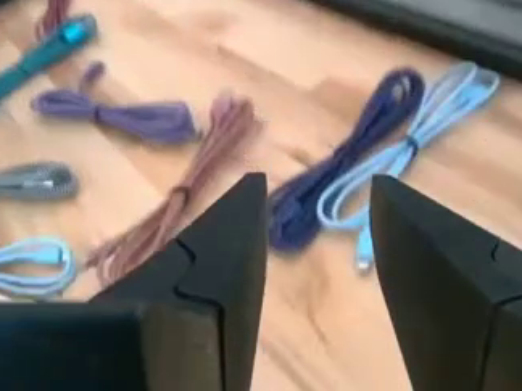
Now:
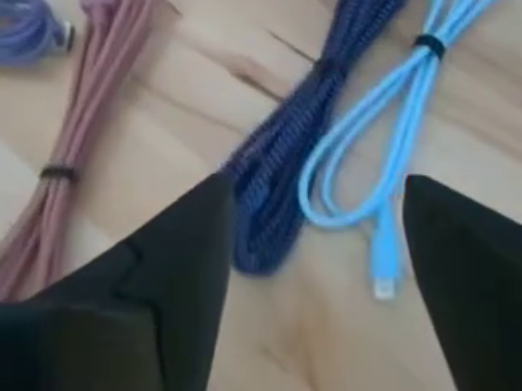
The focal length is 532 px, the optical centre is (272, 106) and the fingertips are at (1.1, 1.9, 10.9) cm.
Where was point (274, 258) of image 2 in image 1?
[298, 244]
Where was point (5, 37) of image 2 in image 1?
[162, 125]
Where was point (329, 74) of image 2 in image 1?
[341, 151]
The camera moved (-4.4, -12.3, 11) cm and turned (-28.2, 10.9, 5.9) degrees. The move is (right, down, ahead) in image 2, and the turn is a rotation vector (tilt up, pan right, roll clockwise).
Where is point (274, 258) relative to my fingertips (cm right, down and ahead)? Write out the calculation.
Match in image 1: (298, 244)
Lens distortion: small
With the camera's turn undone = (298, 244) rotated by (28.2, -10.9, -5.9) degrees = (195, -22)
Disparity in y = -22 - 258 = -280 px
Pixels from centre = -22 - 106 = -128 px
Depth = (focal length * move down - pixels from centre * move ahead) / disparity = (532 * (-12.3) - (-128) * 11) / (-280) = (-6543.6 - (-1408)) / (-280) = -5135.6 / (-280) = 18.3 cm
Right of the camera = (x - centre x) * depth / focal length = (274 - 272) * 18.3 / 532 = 0.1 cm
Down from the camera = (y - centre y) * depth / focal length = (258 - 106) * 18.3 / 532 = 5.2 cm
From the fingertips = (right, down, depth) - fingertips = (0.1, 5.2, 18.3) - (1.1, 1.9, 10.9) = (-1.0, 3.3, 7.4) cm
Would closing now pinch that exact spot? no
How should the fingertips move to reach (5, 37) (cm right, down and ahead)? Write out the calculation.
Match in image 1: (162, 125)
Lens distortion: small
With the camera's turn undone = (162, 125) rotated by (28.2, -10.9, -5.9) degrees = (17, -144)
Disparity in y = -144 - 37 = -181 px
Pixels from centre = -144 - 106 = -250 px
Depth = (focal length * move down - pixels from centre * move ahead) / disparity = (532 * (-12.3) - (-250) * 11) / (-181) = (-6543.6 - (-2750)) / (-181) = -3793.6 / (-181) = 21.0 cm
Right of the camera = (x - centre x) * depth / focal length = (5 - 272) * 21.0 / 532 = -10.5 cm
Down from the camera = (y - centre y) * depth / focal length = (37 - 106) * 21.0 / 532 = -2.7 cm
From the fingertips = (right, down, depth) - fingertips = (-10.5, -2.7, 21.0) - (1.1, 1.9, 10.9) = (-11.6, -4.6, 10.1) cm
Would closing now pinch that exact spot? no
